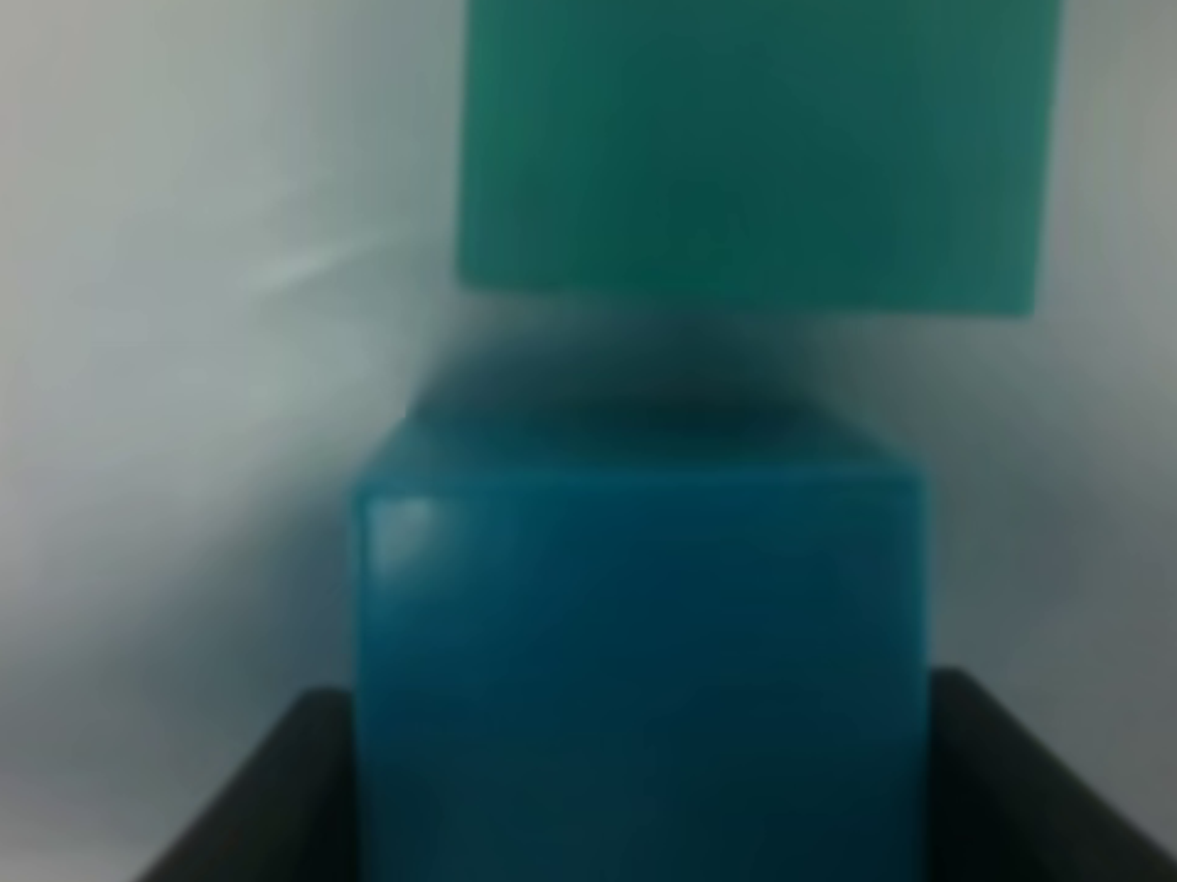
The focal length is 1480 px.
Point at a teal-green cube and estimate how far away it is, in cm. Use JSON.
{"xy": [767, 8], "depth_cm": 10.1}
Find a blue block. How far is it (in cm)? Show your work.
Location: (642, 674)
Opposite edges: (357, 691), (925, 691)
Size in pixels = 925 - 357 = 568 px
True size: about 4.0 cm
Distance from the camera = focal length * true size / size in pixels = 1480 * 4.0 / 568 = 10.4 cm
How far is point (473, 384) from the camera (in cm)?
13.5
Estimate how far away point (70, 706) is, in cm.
13.9
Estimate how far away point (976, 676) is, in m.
0.139
